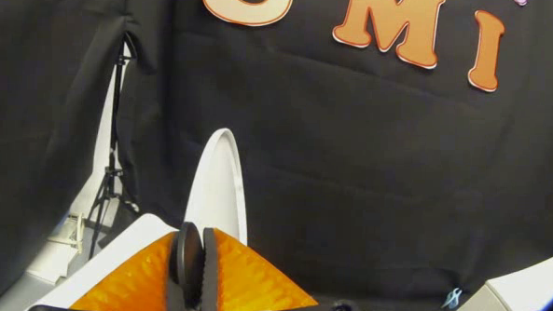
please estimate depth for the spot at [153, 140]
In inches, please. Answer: 43.9 inches
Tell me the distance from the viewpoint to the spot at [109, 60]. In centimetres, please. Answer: 87.0 centimetres
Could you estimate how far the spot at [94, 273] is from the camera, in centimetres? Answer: 27.7 centimetres
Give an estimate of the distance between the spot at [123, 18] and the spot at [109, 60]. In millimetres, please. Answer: 195 millimetres
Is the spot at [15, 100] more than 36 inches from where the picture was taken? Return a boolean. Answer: false
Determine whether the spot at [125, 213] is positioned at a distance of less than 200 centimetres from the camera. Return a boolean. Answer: true
